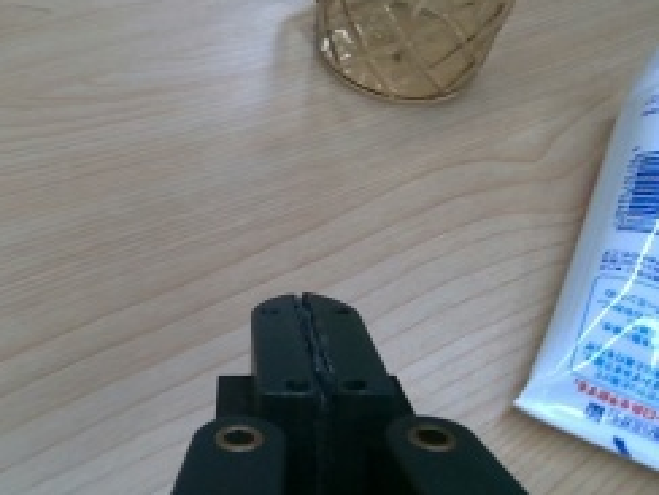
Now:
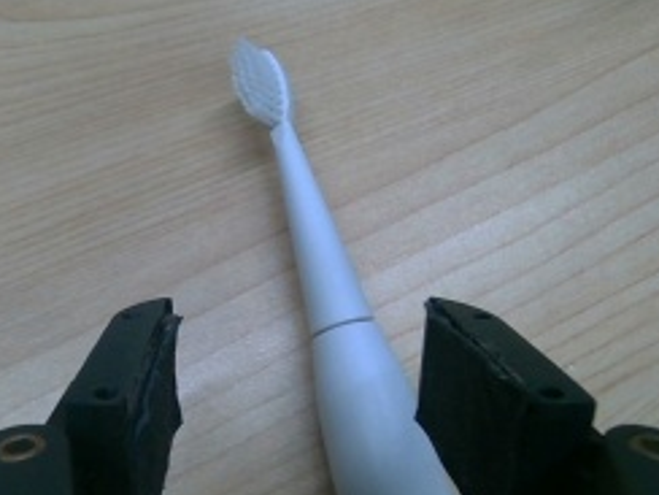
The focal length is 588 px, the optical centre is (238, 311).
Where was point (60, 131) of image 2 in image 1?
out of view
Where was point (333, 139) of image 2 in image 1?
[143, 245]
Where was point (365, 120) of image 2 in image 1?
[174, 229]
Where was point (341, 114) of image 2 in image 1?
[153, 225]
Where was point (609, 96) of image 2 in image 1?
[388, 210]
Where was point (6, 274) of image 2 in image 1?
out of view
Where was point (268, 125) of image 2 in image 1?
moved
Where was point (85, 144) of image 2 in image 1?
out of view
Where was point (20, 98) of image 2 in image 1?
out of view
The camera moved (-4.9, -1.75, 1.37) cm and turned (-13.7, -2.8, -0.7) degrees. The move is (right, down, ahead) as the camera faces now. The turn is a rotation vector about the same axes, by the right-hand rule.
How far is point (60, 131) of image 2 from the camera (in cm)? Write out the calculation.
In image 1: out of view, so can't triangulate
Depth: about 16.9 cm
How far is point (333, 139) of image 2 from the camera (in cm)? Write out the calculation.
In image 1: (143, 245)
Lens distortion: small
Corrected for the turn = (143, 245) rotated by (13.7, 2.8, 0.7) degrees = (170, 96)
Parallax in x = 170 - 333 = -163 px
Pixels from centre = 170 - 238 = -68 px
Depth = (focal length * move right - pixels from centre * move ahead) / parallax = (588 * (-4.9) - (-68) * 1.37) / (-163) = (-2881.2 - (-93.16)) / (-163) = -2788.04 / (-163) = 17.1 cm
